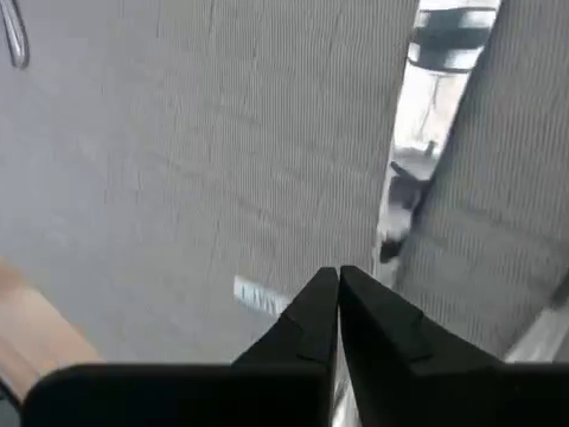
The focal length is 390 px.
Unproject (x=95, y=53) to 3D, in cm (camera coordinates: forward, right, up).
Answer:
(18.9, -9.2, 7.7)

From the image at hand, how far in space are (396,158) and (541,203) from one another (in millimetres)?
40

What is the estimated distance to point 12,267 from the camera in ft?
0.955

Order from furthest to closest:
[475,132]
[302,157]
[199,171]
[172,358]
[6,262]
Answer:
[6,262] > [172,358] > [199,171] > [302,157] > [475,132]

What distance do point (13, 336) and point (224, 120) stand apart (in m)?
0.290

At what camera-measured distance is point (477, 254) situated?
10.7 cm

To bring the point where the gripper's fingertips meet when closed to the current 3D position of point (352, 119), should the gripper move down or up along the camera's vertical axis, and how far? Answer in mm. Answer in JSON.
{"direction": "up", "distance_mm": 49}

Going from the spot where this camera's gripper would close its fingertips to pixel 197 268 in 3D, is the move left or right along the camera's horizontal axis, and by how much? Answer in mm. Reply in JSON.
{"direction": "left", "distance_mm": 54}

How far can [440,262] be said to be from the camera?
0.113 m

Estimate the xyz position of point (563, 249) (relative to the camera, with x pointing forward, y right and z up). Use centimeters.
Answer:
(9.5, 7.2, -0.9)

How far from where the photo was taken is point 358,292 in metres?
0.084

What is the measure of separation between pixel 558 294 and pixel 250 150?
10.8 cm

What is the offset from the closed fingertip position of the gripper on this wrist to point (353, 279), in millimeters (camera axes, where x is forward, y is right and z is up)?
(-16, 2, 3)

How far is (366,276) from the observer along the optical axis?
9.6cm

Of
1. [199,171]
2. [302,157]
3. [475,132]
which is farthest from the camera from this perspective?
[199,171]

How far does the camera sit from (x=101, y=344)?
237mm

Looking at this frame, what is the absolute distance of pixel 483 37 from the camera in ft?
0.318

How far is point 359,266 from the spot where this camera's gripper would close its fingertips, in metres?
0.023

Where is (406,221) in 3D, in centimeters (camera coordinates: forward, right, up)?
(11.7, 3.7, -0.2)

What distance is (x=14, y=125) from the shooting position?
247 millimetres

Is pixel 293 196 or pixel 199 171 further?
pixel 199 171

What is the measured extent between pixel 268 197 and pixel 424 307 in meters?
0.067

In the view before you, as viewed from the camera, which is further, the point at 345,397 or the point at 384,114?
the point at 345,397

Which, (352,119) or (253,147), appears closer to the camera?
(352,119)

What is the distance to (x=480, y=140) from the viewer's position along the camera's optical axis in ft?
0.335

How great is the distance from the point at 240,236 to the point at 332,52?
0.077 m

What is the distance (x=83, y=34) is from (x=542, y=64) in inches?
7.77
